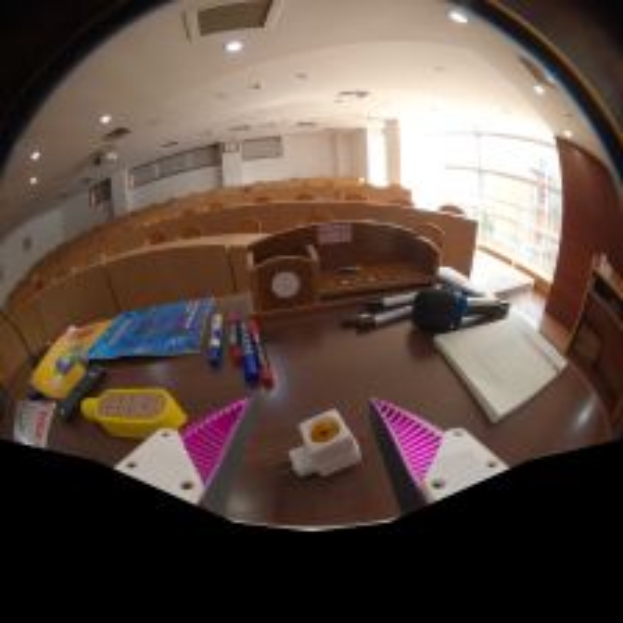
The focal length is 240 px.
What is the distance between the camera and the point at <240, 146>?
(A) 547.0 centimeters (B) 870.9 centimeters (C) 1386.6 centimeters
(A)
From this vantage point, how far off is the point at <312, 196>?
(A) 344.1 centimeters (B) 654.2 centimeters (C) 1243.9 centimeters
(A)
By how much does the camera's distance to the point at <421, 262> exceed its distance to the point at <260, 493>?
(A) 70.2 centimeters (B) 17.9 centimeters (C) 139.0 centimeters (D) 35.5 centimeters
(D)
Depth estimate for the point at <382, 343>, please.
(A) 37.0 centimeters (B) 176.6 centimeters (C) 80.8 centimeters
(A)
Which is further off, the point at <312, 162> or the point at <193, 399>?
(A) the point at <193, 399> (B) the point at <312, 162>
(B)
